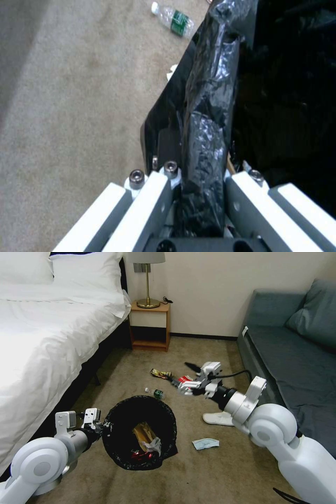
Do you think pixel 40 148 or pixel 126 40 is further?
pixel 126 40

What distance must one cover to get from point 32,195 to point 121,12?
0.530 meters

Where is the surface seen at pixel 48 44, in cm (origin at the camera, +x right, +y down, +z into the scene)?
(-37.5, -19.2, 53.7)

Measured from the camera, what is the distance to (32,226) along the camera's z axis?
39.6cm

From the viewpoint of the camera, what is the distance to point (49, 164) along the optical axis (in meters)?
0.442

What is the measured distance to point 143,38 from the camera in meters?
0.637

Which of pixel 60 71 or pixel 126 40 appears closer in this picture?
pixel 60 71

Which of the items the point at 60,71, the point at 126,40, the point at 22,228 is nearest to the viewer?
the point at 22,228

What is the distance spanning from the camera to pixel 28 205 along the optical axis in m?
0.406

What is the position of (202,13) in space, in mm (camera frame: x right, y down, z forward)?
(161, -379, 762)

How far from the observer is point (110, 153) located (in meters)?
0.487

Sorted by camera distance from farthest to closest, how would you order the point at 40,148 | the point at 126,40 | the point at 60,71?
the point at 126,40 → the point at 60,71 → the point at 40,148

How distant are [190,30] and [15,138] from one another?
0.607 m

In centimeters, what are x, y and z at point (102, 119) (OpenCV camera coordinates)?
(-19.4, -1.5, 51.0)

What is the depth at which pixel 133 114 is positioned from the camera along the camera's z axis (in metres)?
0.538

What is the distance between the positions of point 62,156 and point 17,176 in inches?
3.97

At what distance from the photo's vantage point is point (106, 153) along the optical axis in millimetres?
484

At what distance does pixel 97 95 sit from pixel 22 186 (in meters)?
0.255

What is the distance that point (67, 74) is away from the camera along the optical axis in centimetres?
52.3

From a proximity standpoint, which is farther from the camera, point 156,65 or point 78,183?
point 156,65

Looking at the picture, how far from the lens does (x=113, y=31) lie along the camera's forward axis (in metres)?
0.613

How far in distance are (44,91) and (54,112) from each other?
0.195 feet

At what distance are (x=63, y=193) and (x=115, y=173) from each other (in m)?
0.133
